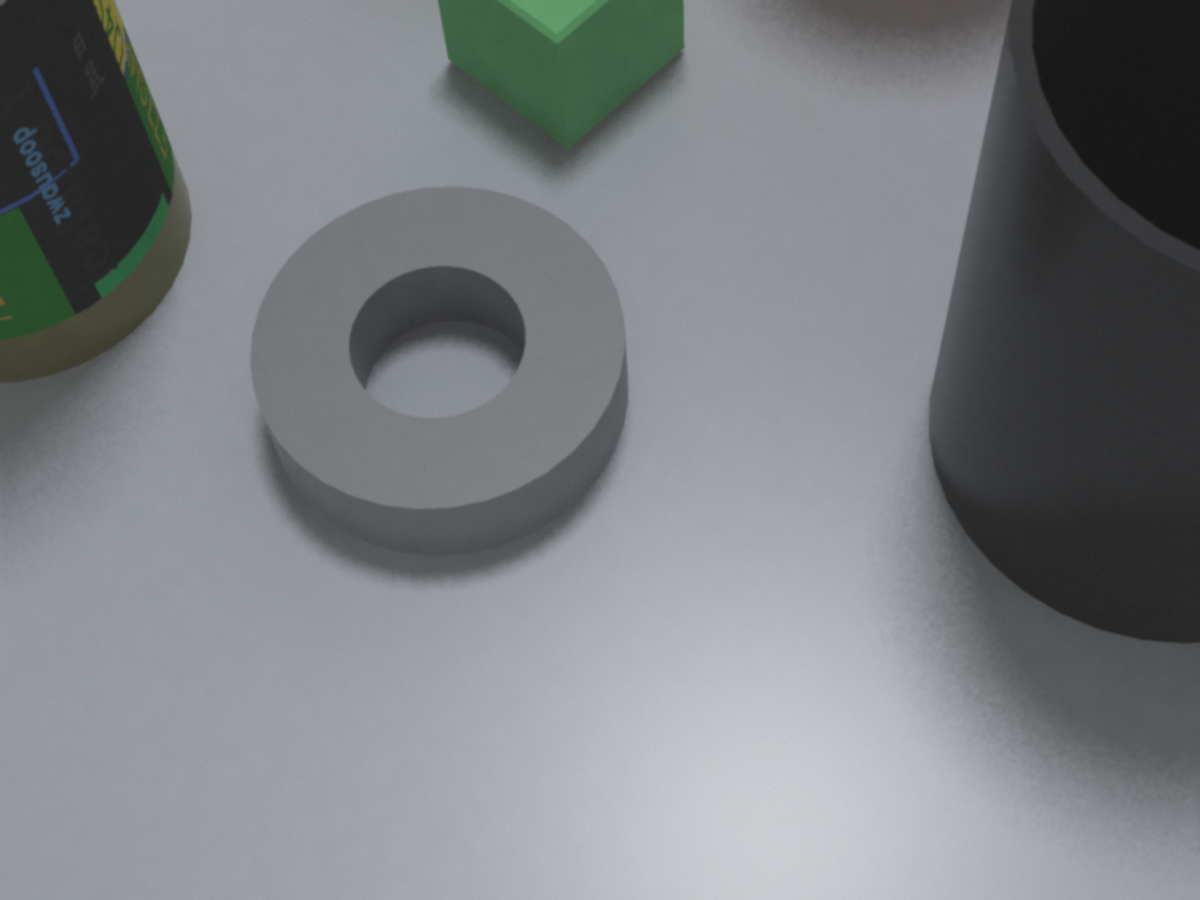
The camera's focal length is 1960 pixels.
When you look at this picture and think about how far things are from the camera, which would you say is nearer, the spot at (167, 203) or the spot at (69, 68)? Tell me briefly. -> Should be the spot at (69, 68).
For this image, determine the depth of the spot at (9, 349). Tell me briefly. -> Roughly 364 mm.
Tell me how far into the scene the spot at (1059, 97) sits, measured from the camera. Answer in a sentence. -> The camera is 320 mm from the spot at (1059, 97).
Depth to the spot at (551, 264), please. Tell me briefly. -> Estimated at 358 mm.
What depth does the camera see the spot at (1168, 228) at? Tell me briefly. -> Roughly 367 mm from the viewpoint.
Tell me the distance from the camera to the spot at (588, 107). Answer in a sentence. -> The camera is 388 mm from the spot at (588, 107).
